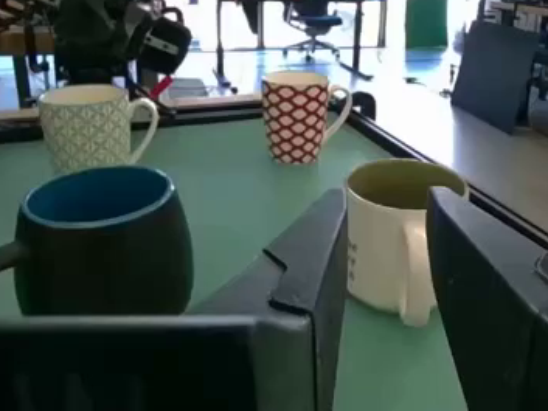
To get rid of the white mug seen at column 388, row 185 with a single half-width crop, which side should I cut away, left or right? right
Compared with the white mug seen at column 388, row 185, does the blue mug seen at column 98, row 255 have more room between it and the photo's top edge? yes
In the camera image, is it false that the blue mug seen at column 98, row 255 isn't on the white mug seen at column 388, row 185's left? yes
